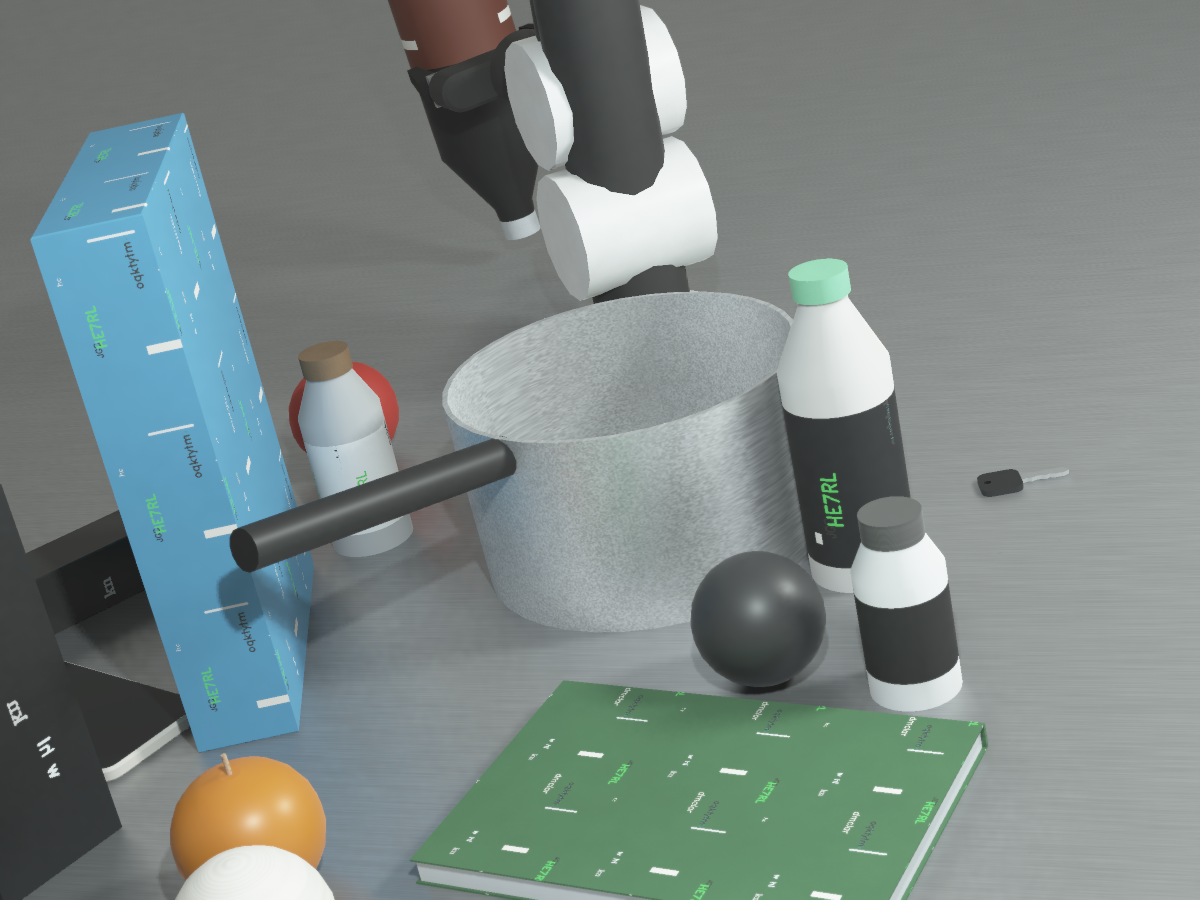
Estimate the true distance between the ball seen at (758,619) and the bottle seen at (837,418). -> 12 cm
Work out how far the book seen at (704,801) is from the camera's viewpoint. -> 91 cm
Does the bottle seen at (837,418) fall at a range of less than 200 cm from the camera? Answer yes or no. -> Yes
What's the camera's distance to the ball seen at (758,619)? -> 97 cm
Give the depth of pixel (552,293) relative to the camera. -> 159 cm
Find the depth of pixel (72,699). -> 97 cm
